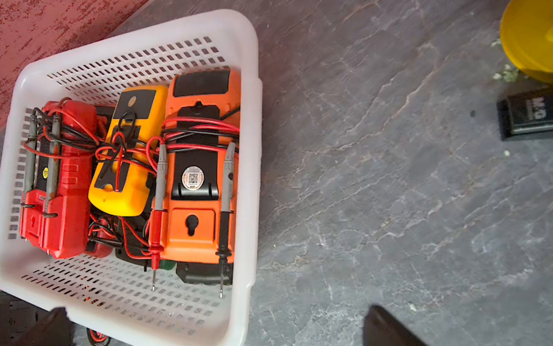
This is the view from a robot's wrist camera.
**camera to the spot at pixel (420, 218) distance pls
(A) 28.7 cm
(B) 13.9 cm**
(A)

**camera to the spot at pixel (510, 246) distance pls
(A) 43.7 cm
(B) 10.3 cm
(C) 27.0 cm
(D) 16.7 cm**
(C)

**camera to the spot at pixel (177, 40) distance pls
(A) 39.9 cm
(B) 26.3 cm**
(B)

